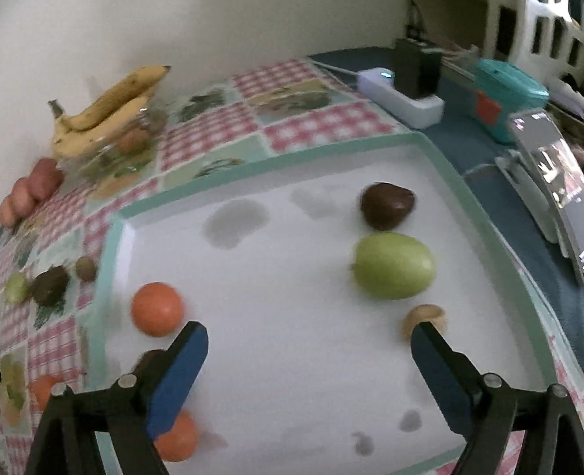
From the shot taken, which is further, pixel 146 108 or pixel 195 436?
pixel 146 108

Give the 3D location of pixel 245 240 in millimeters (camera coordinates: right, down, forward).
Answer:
(-37, 2, 211)

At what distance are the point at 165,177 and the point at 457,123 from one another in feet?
1.138

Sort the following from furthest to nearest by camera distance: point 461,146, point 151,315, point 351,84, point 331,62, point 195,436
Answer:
point 331,62 → point 351,84 → point 461,146 → point 151,315 → point 195,436

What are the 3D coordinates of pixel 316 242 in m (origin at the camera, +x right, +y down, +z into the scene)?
(0.018, 0.003, 0.199)

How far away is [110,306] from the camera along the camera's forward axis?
0.183 metres

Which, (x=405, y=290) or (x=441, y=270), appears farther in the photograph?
(x=441, y=270)

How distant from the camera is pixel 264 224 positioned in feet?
0.710

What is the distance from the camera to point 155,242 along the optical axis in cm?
22.8

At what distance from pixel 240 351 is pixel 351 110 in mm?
268

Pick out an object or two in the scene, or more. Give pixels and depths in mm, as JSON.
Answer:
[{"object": "tray", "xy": [275, 163], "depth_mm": 223}]

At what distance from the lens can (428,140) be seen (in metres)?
0.203

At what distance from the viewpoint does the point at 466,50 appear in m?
0.355

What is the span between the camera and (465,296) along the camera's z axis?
15.3cm

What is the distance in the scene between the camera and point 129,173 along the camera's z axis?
0.991 ft

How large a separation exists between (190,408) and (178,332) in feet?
0.181

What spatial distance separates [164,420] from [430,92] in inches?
13.72

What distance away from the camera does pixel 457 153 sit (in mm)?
234
